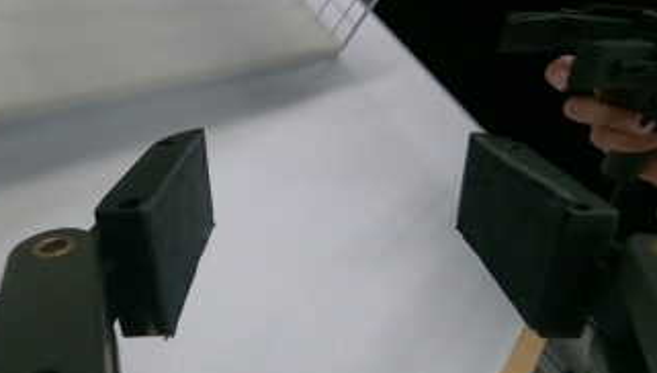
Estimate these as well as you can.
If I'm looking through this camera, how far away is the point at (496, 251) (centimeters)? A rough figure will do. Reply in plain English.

The estimated depth of the point at (496, 251) from the camera is 10 centimeters.

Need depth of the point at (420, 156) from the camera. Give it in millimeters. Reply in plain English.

The estimated depth of the point at (420, 156) from the camera is 435 millimeters.

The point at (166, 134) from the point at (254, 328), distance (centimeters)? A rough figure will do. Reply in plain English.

The real-world distance between the point at (166, 134) and the point at (254, 328) is approximately 14 centimeters.

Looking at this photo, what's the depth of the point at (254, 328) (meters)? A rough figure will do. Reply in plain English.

The distance between the lens and the point at (254, 328) is 0.24 meters.

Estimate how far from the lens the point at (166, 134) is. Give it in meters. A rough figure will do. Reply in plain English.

In camera coordinates, the point at (166, 134) has a depth of 0.28 meters.

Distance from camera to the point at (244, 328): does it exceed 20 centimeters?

Yep.

